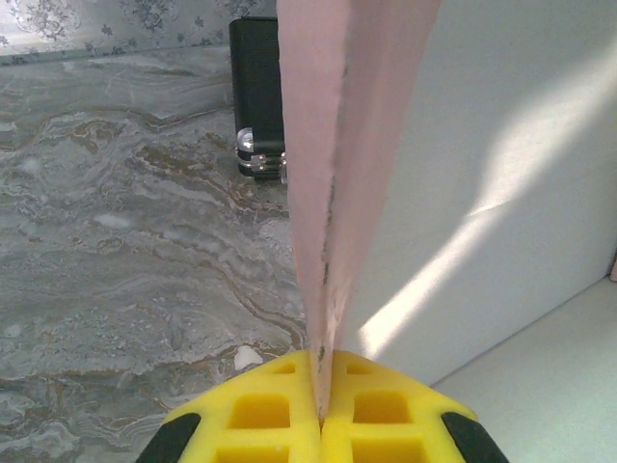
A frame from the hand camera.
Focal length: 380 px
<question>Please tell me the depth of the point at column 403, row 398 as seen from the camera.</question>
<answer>~68 millimeters</answer>
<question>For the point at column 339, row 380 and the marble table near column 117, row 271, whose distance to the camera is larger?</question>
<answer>the marble table near column 117, row 271</answer>
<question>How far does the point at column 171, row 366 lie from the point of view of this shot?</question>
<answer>~286 millimeters</answer>
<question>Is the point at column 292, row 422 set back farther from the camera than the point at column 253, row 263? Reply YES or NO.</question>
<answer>NO</answer>
